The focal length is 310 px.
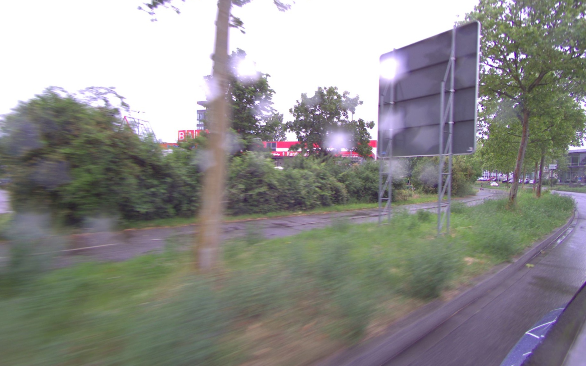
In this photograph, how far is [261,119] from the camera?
71.5 ft

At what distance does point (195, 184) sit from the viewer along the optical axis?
10537mm

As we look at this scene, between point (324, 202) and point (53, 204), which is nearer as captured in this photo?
point (53, 204)

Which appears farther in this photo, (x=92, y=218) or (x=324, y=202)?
(x=324, y=202)

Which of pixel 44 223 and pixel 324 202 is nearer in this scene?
pixel 44 223

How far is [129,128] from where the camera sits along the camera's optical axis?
31.1 ft

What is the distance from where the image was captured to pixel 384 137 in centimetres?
946

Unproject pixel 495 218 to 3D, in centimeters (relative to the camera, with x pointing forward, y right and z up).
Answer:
(1006, 653, -111)

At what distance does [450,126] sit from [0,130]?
36.5 ft

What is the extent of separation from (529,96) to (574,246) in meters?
8.70

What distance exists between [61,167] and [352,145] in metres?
20.1

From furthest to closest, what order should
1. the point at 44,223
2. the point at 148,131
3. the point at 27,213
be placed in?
the point at 148,131 → the point at 44,223 → the point at 27,213

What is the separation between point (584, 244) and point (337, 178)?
10863mm

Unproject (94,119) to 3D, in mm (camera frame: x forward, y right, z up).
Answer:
(8579, -5581, 1730)

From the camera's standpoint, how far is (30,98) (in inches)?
305

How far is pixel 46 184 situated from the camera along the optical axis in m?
7.90

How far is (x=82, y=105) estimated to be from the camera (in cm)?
924

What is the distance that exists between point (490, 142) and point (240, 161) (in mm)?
22224

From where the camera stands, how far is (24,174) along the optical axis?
7.20 metres

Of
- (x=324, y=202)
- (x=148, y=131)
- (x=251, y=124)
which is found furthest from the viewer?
(x=148, y=131)

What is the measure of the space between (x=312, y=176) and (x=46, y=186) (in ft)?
32.9

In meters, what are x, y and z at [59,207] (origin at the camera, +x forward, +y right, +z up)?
(8.40, -6.44, -0.66)

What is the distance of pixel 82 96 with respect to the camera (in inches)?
345
